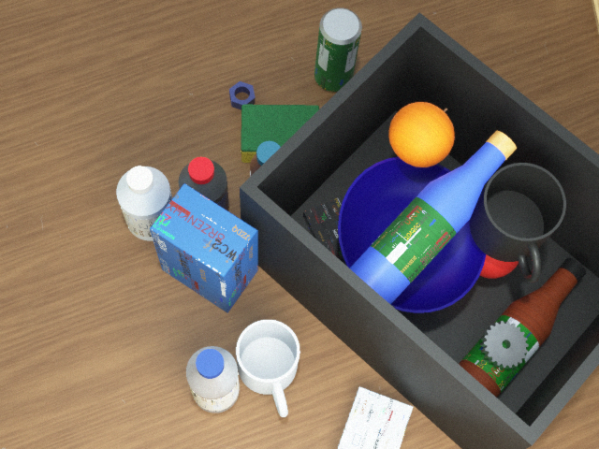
How far away from the viewer does the box at (206, 247) sit? Answer: Approximately 3.6 ft
What distance is the bottle at (143, 198) from the camera at? Answer: Approximately 3.8 ft
How far does the spot at (404, 278) lie from the point of view of this shot? Answer: Approximately 3.5 ft
